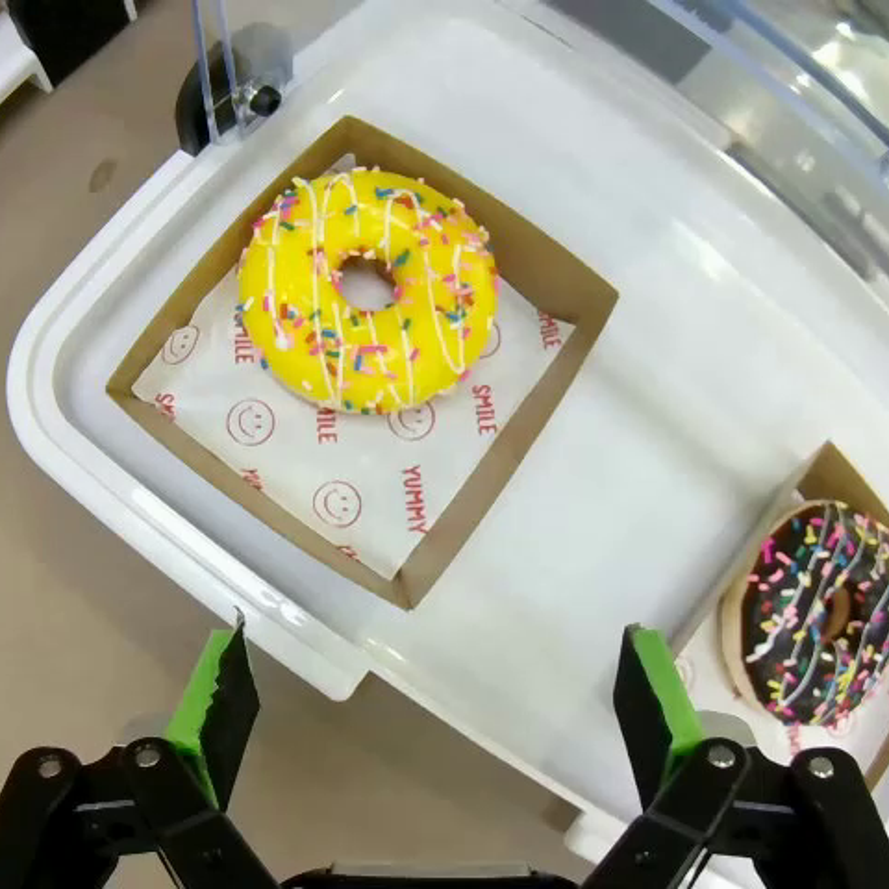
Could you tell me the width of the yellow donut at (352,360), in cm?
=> 9.0 cm
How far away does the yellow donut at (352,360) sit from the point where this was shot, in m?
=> 0.220 m
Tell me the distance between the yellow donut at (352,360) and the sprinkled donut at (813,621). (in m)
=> 0.198 m
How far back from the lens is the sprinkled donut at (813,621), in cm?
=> 22.2 cm
